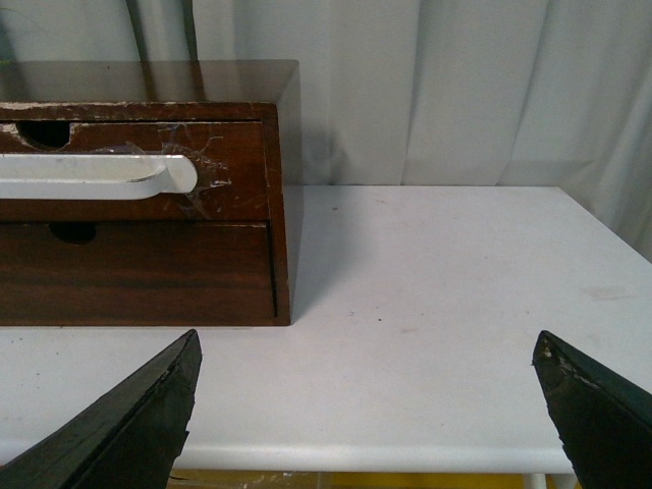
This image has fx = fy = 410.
Input: Of the spot at [347, 369] and the spot at [292, 301], is the latter farther from the camera?
A. No
B. Yes
Output: B.
Input: Is the spot at [593, 401] set back farther from the camera than the cabinet near [245, 270]?
A. Yes
B. No
Output: B.
Input: Checking: how far is the spot at [296, 465] from my camera right now?
A. 43.5 cm
B. 28.1 cm
C. 67.2 cm
D. 103.9 cm
Output: B.
Input: dist the cabinet near [245, 270] to the spot at [296, 465]?
A. 34.4 cm
B. 15.6 cm
C. 7.1 cm
D. 3.2 cm
Output: B.
Input: From where this photo was taken, how far away is the spot at [453, 228]?
A. 35.0 cm
B. 55.6 cm
Output: B.
Input: How far are the spot at [479, 155] and the spot at [292, 301] from each other?
A. 40.4 cm
B. 27.7 cm
C. 59.0 cm
D. 18.9 cm
Output: A.
